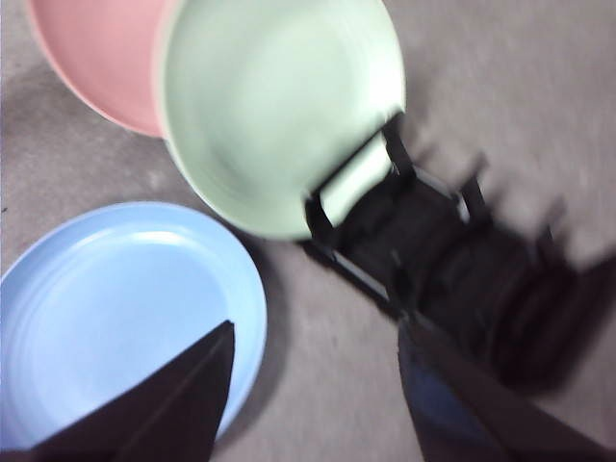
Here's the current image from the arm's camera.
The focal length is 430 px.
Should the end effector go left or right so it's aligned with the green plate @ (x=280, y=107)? Left
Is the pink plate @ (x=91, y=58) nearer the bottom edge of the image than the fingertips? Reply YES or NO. NO
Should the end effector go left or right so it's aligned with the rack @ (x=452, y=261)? Right
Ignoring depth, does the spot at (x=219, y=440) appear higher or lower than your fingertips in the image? Lower
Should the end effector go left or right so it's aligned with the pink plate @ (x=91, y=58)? Left
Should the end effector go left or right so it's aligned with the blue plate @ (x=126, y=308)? Left
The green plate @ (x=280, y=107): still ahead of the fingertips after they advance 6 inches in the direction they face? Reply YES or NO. YES
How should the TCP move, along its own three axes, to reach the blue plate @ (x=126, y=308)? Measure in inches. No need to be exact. Left by 5 inches, then down by 4 inches, then forward by 7 inches
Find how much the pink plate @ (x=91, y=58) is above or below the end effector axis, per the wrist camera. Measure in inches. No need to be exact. Up by 3 inches
